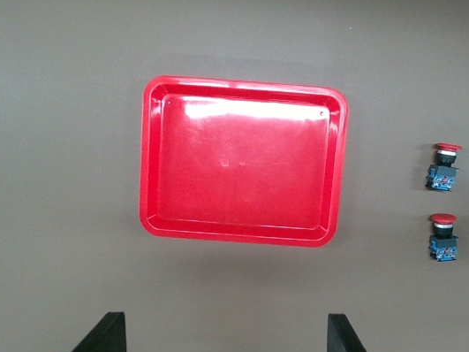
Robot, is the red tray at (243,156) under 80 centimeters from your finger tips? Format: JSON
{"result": true}

